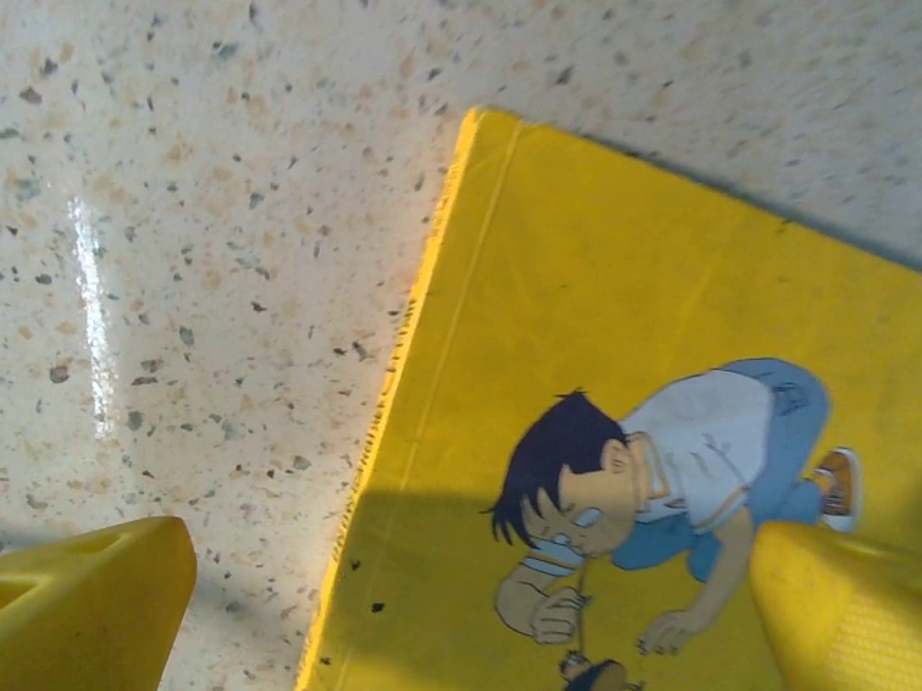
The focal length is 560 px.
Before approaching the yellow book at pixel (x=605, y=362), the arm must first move three centimetres to the right and two centimetres up.
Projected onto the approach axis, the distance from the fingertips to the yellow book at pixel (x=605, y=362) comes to four centimetres.
